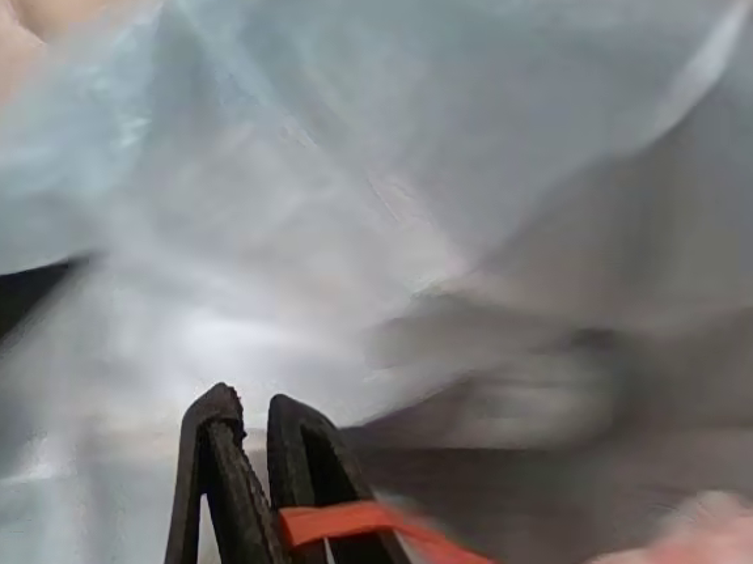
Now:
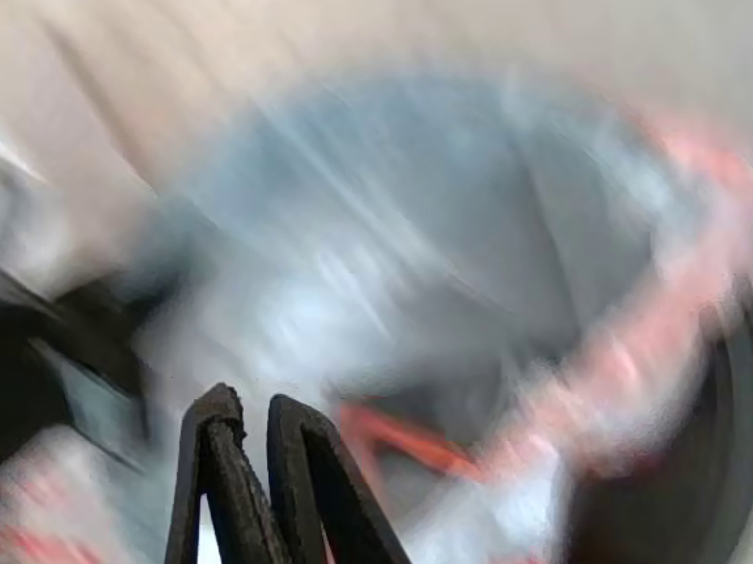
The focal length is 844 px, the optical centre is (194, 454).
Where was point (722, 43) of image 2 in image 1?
out of view
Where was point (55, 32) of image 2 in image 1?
out of view
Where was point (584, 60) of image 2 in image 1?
out of view
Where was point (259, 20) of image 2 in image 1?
out of view
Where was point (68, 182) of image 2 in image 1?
out of view
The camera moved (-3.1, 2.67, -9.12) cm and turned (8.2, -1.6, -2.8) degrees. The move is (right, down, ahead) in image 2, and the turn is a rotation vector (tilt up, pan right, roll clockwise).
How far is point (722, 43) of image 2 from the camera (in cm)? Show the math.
In image 1: out of view, so can't triangulate
Depth ~ 45.0 cm
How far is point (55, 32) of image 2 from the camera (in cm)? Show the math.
In image 1: out of view, so can't triangulate
Depth ~ 66.9 cm
